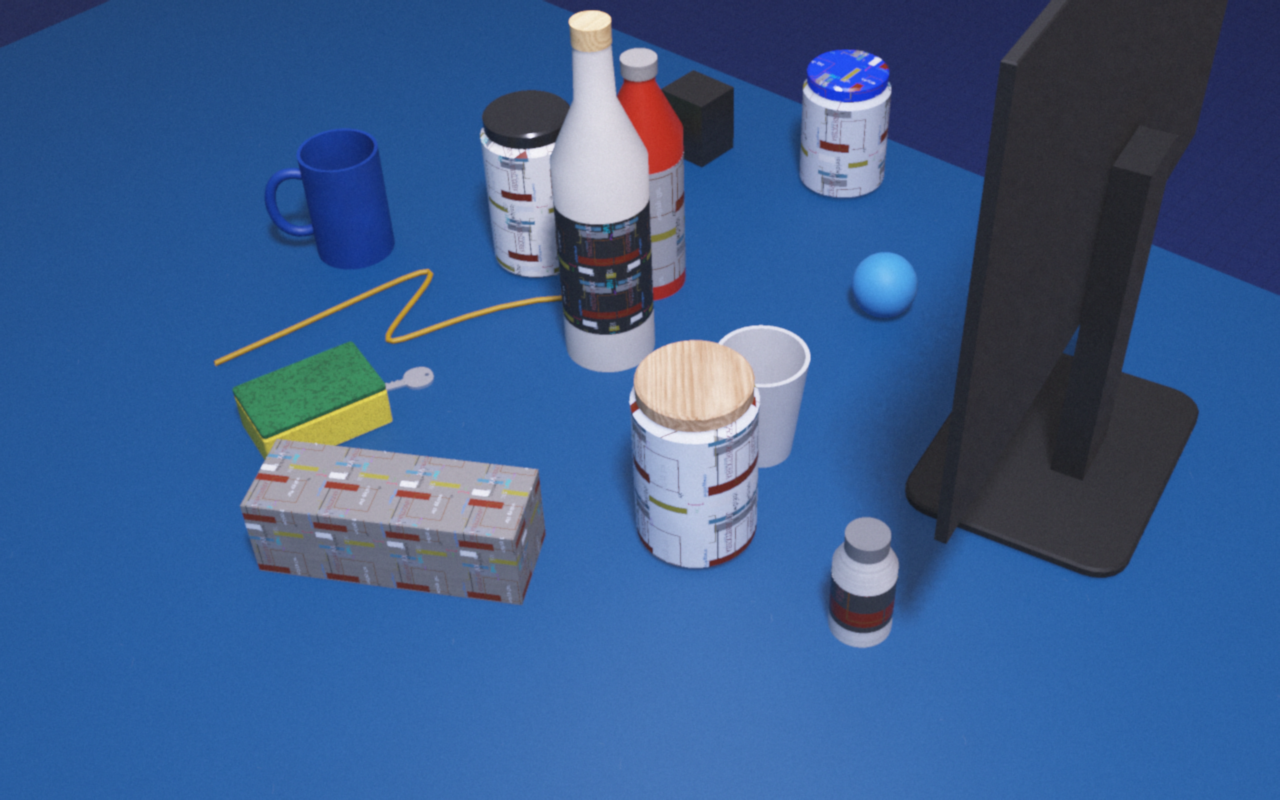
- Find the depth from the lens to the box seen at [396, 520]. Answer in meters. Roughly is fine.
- 1.03 m
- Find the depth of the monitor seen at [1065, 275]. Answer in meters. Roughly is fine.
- 0.94 m
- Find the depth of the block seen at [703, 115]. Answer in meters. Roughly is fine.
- 1.43 m
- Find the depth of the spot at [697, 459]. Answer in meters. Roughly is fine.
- 1.00 m
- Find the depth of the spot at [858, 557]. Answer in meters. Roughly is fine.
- 0.97 m
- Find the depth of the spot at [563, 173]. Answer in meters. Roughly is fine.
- 1.13 m
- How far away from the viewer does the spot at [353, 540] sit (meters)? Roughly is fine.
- 1.05 m
